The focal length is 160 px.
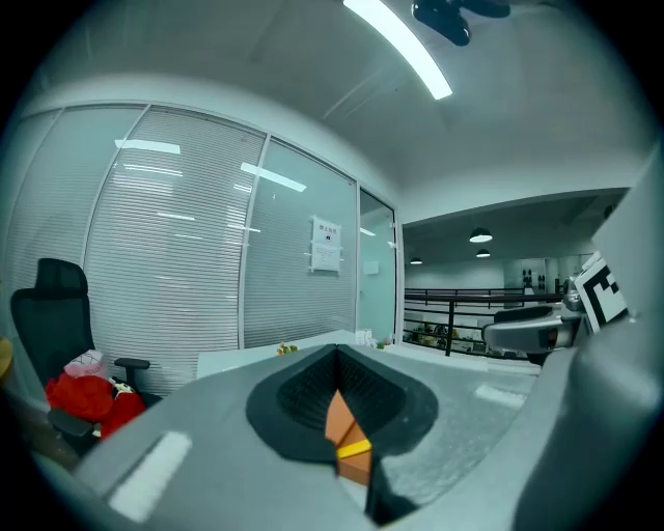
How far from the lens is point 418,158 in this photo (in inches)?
79.41

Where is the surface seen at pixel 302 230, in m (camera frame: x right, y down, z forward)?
(-0.248, -0.297, 1.213)

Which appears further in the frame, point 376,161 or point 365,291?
point 376,161

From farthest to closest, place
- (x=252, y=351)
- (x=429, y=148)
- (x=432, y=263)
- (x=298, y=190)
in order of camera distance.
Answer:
(x=432, y=263), (x=429, y=148), (x=298, y=190), (x=252, y=351)

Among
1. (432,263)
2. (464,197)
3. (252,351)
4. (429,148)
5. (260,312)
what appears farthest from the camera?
(432,263)

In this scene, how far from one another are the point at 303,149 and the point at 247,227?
89.7 centimetres

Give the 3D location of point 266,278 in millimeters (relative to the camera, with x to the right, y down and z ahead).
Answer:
(-461, 71, 1019)

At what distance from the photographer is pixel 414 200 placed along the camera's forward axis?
6.883 ft

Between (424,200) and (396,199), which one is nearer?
(424,200)

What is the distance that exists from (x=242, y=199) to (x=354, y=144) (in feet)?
5.327

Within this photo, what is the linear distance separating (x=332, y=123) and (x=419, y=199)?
1563 mm

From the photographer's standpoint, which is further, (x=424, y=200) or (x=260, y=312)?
(x=424, y=200)

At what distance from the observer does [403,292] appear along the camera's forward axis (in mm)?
2113

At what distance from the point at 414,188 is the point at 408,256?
10.628ft

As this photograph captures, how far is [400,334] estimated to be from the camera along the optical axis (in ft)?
6.663

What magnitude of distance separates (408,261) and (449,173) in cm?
352.2

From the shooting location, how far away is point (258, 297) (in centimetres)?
98.0

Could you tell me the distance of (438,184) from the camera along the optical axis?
180.8 centimetres

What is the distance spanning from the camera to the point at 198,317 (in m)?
0.727

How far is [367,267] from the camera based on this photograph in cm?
173.2

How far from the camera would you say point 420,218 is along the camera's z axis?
201.7cm

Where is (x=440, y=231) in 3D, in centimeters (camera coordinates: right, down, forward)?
(306.4, -104.5, 393.7)

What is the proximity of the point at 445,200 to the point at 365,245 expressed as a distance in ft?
4.289
